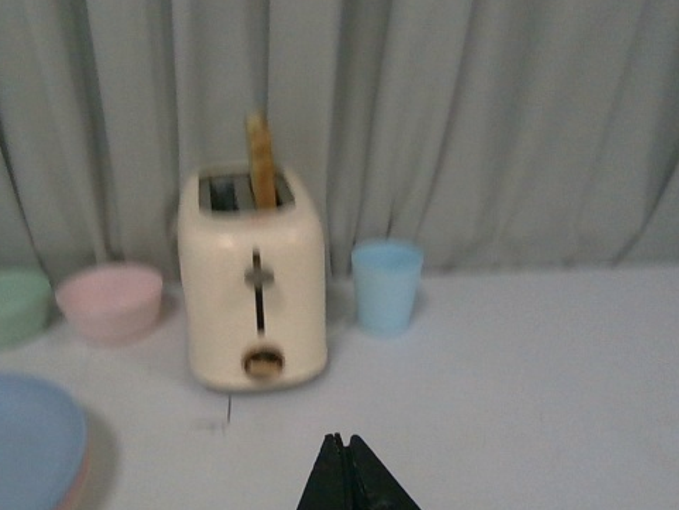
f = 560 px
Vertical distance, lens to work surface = 0.326m
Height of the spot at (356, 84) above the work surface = 0.244m
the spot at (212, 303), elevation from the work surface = 0.103m
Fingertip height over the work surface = 0.256m
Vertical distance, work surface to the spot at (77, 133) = 0.205m
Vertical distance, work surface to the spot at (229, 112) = 0.221m
